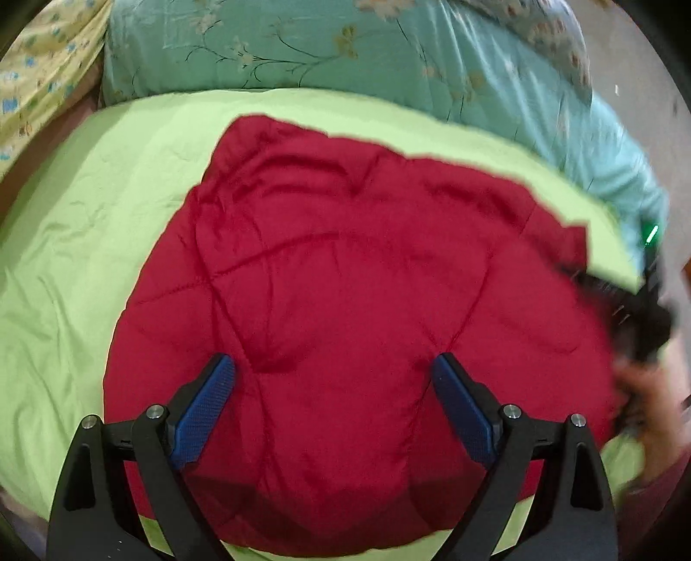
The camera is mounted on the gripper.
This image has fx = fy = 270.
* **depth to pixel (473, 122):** 43.8 centimetres.
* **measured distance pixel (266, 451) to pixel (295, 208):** 13.2 centimetres.
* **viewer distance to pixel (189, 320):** 11.7 centimetres.
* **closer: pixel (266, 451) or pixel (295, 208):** Pixel (266, 451).
